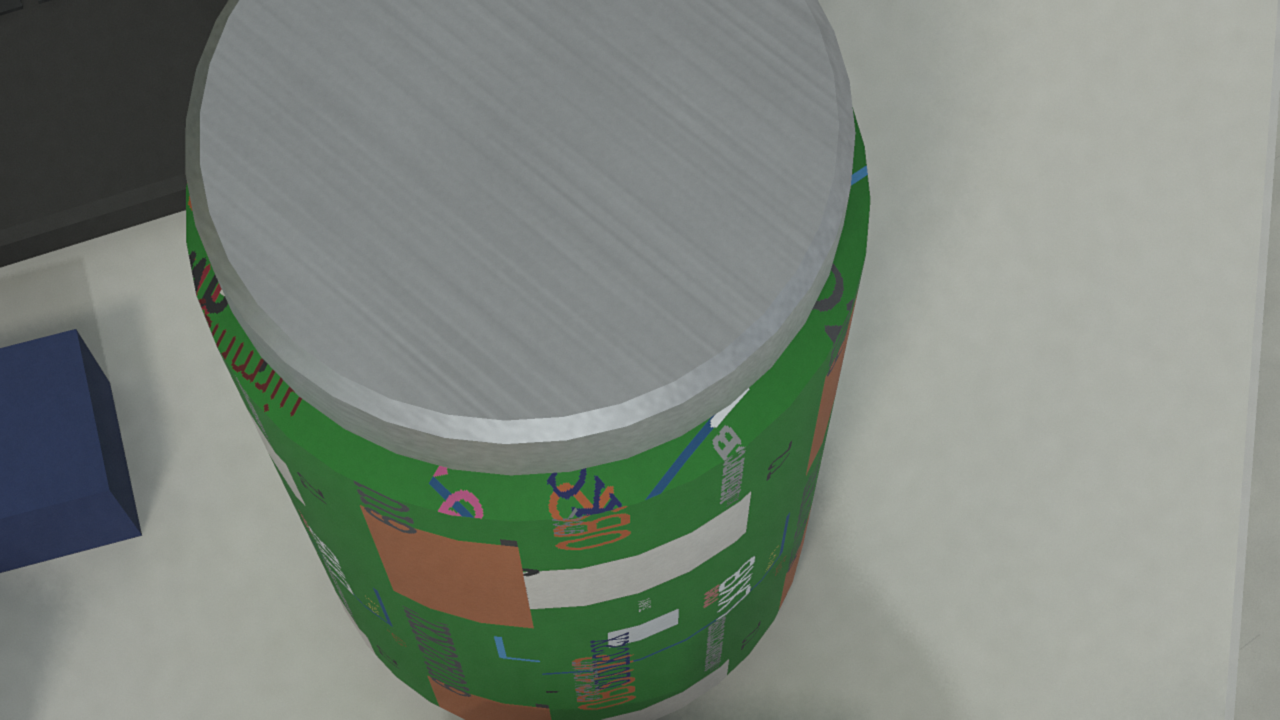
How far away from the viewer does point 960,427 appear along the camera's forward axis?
408 millimetres

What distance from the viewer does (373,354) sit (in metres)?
0.253

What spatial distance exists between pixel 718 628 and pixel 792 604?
0.167 feet

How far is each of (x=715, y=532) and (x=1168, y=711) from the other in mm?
128

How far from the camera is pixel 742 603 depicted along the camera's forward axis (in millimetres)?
346

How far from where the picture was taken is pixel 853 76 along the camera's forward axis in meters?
0.433

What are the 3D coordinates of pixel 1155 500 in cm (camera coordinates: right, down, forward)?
(9.0, 2.5, 40.3)

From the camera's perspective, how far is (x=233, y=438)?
1.338 ft

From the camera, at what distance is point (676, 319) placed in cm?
25.5

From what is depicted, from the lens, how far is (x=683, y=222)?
0.849ft

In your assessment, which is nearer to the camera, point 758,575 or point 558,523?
point 558,523

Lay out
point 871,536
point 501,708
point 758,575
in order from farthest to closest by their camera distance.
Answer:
point 871,536, point 501,708, point 758,575

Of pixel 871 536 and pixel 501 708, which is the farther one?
pixel 871 536

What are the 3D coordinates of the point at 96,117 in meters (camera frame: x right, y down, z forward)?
(-0.098, -0.044, 0.417)

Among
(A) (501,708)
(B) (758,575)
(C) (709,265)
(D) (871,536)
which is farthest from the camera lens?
(D) (871,536)

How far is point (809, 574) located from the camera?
1.307 ft

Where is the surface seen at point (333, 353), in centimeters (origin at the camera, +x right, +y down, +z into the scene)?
(-3.4, -0.1, 25.3)

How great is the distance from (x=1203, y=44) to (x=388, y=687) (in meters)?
0.193

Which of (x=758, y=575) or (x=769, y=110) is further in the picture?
(x=758, y=575)

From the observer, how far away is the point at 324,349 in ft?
0.832

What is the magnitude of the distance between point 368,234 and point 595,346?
0.029 m

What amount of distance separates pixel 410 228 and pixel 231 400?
0.160m

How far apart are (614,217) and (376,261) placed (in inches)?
1.06
